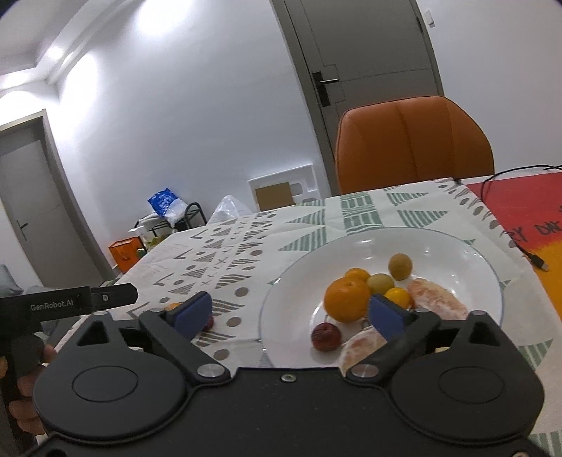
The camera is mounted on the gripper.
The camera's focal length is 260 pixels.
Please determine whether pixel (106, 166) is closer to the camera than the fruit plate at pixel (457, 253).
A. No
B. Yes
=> A.
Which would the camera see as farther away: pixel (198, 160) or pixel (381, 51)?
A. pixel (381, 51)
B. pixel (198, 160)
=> B.
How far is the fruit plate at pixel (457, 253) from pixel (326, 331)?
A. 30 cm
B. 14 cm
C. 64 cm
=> B.
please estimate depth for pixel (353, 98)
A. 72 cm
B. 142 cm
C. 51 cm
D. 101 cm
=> B.
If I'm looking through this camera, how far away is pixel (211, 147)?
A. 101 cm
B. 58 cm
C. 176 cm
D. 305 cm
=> C.
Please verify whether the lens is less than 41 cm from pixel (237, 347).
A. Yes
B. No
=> A.
